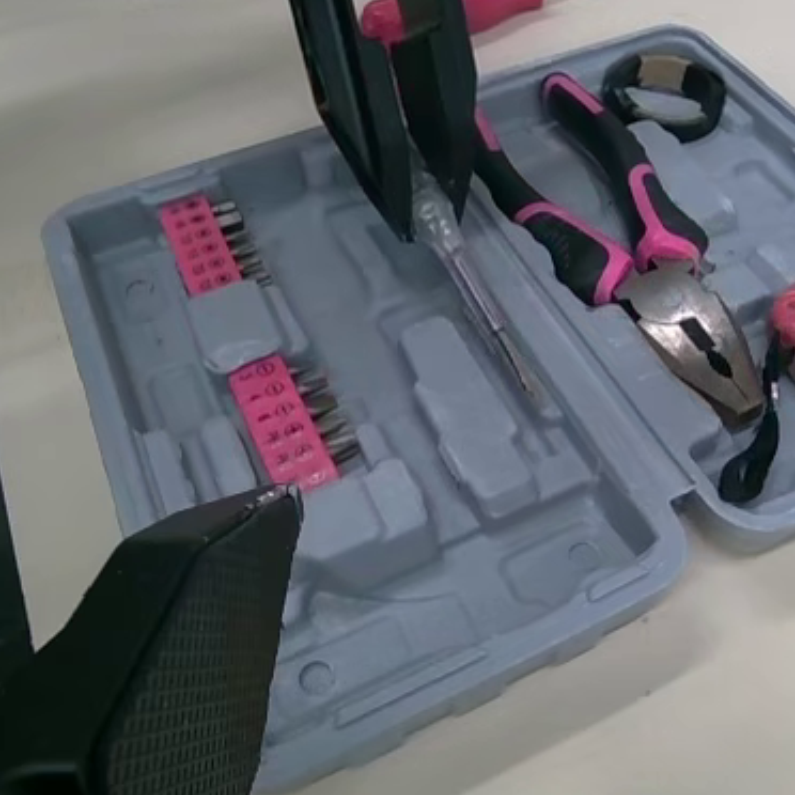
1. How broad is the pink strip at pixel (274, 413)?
16 mm.
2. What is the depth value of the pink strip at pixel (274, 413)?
226 mm.
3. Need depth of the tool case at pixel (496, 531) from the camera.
222 mm.
